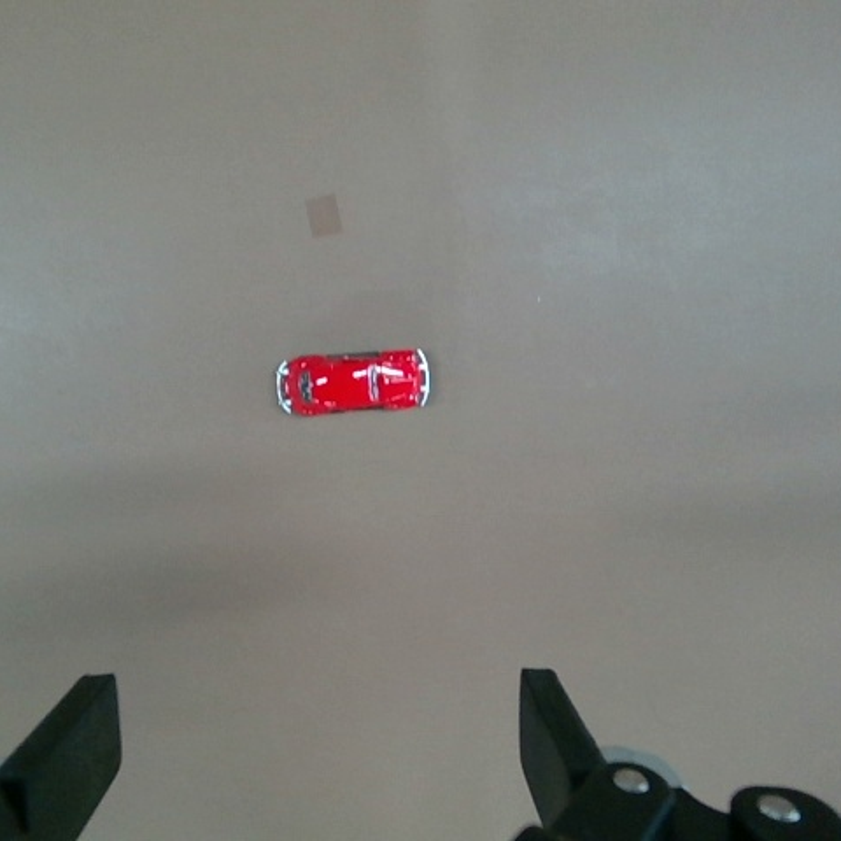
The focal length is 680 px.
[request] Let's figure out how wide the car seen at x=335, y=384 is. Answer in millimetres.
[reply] around 41 mm
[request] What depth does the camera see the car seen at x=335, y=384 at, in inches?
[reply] around 20.1 in
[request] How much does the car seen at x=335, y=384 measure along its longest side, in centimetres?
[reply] around 11.8 cm
